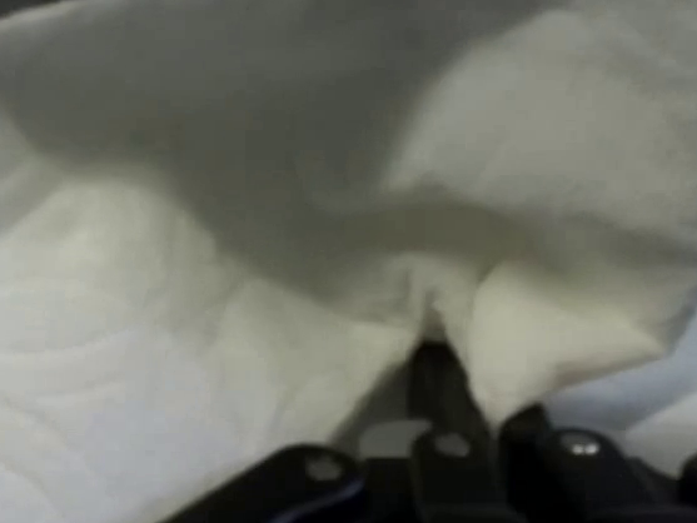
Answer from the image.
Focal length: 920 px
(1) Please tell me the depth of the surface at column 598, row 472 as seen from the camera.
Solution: 4.8 inches.
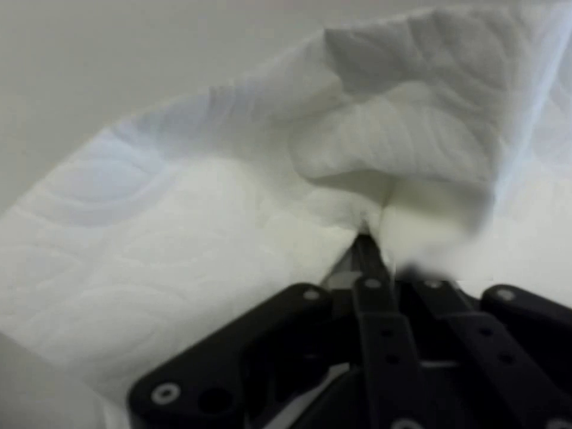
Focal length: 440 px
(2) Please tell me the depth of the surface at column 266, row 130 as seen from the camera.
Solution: 6.3 inches.
